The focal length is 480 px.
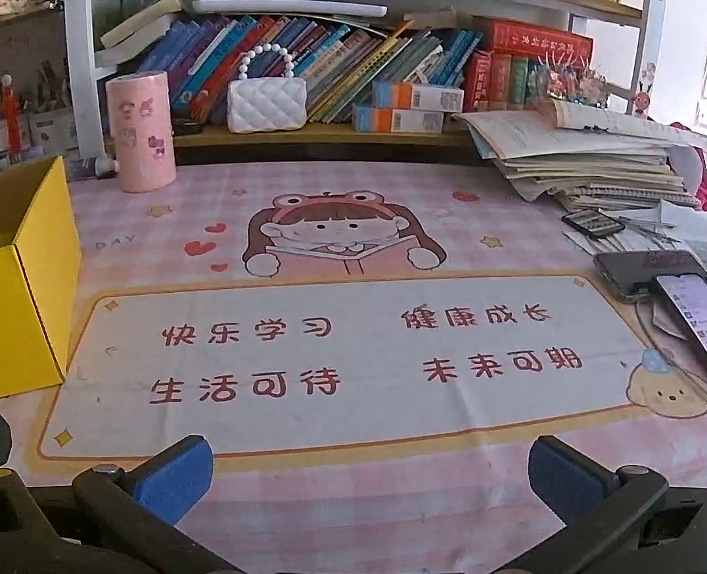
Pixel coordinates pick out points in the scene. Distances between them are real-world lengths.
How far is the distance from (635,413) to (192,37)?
81.4 cm

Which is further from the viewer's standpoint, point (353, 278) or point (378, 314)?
point (353, 278)

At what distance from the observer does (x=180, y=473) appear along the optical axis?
10.7 cm

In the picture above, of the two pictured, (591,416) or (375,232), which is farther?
(375,232)

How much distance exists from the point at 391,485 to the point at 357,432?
0.149 feet

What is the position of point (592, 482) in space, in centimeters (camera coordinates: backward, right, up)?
(-9.0, 5.1, -4.1)

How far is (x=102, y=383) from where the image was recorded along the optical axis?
32.9 centimetres

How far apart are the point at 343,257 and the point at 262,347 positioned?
0.519 ft

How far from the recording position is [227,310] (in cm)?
41.5

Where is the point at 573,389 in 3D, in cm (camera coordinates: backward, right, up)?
(-34.8, 17.1, -7.7)

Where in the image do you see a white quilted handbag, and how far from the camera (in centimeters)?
(266, 101), 73.2 centimeters

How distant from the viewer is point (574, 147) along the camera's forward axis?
1.966 feet

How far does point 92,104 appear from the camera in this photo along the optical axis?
67.6 centimetres

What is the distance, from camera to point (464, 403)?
33.3 centimetres

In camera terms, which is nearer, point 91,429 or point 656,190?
point 91,429

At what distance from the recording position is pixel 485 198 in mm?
669

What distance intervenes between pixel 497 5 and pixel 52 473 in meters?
1.057

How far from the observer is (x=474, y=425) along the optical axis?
0.316m

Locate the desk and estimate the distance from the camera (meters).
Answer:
(452,229), 0.571 meters
